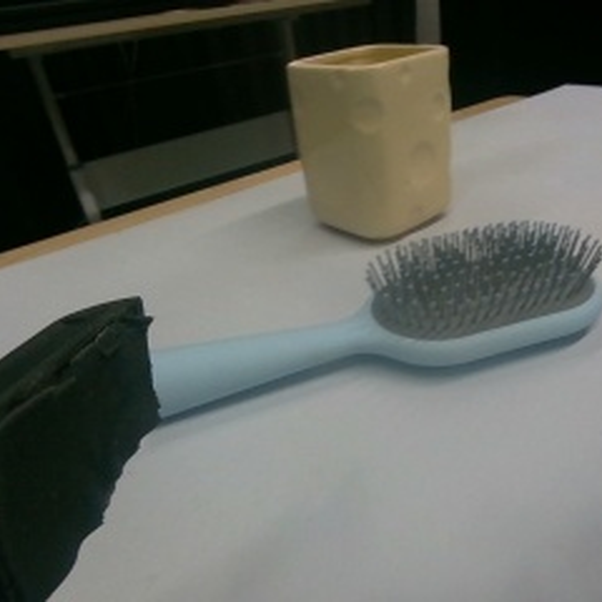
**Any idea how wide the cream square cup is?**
0.102 m

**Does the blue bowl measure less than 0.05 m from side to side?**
not in frame

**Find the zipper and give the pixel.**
zipper not visible

